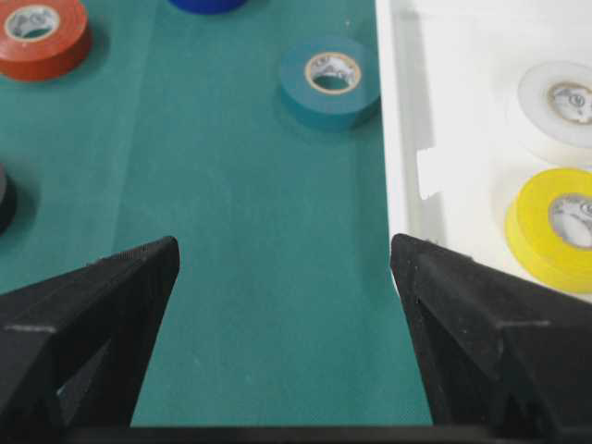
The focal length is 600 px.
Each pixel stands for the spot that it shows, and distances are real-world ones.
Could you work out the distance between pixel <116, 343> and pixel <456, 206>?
about 27.4 centimeters
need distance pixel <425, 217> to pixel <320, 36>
about 15.1 centimeters
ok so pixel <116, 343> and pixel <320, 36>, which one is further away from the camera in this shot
pixel <320, 36>
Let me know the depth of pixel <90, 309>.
about 10.3 centimeters
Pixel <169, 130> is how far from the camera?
about 38.3 centimeters
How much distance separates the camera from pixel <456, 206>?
about 36.2 centimeters
